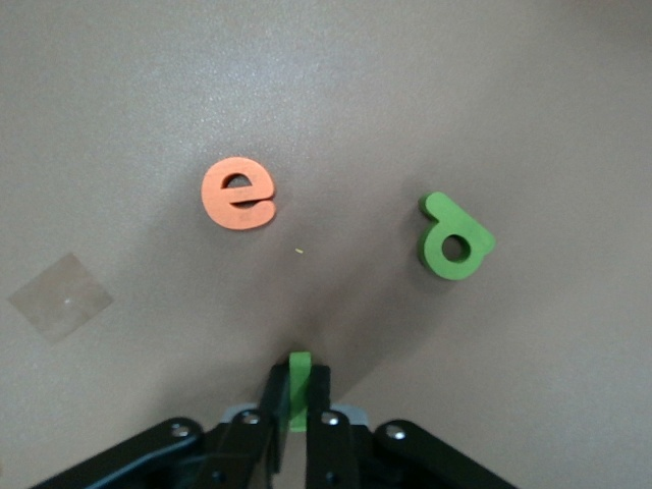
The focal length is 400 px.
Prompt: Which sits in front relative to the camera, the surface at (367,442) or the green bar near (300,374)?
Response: The surface at (367,442).

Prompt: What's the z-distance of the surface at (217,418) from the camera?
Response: 6 inches.

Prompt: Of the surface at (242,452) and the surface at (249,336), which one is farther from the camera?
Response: The surface at (249,336).

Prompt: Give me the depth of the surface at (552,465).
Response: 7 inches.

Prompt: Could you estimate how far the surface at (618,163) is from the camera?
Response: 6 inches.

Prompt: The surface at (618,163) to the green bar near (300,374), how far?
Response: 6 inches.

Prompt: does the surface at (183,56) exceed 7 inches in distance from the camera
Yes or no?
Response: No.

